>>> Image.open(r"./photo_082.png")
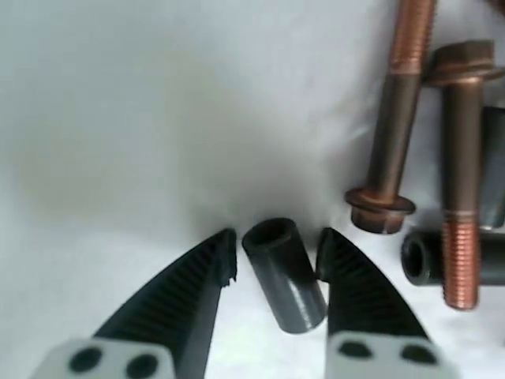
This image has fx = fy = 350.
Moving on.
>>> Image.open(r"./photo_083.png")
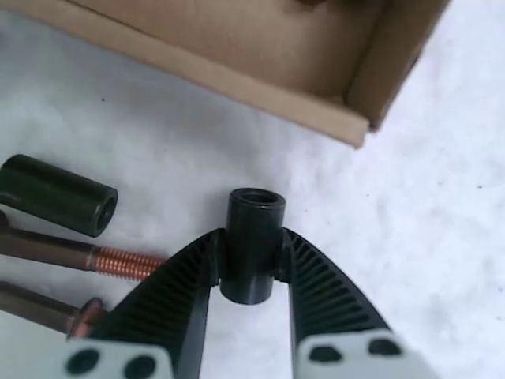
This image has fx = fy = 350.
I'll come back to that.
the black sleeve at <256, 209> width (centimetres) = 1.7
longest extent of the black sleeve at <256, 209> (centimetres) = 3.8
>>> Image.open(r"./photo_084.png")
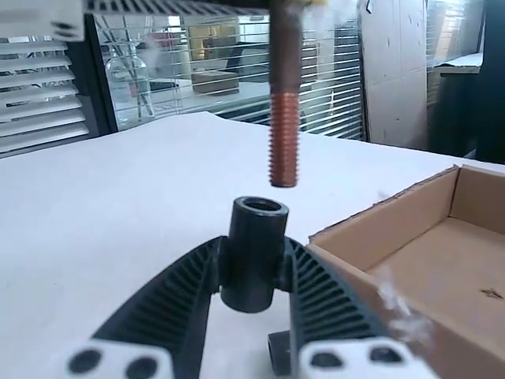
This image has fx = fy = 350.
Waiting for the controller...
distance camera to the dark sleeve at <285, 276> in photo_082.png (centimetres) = 12.2
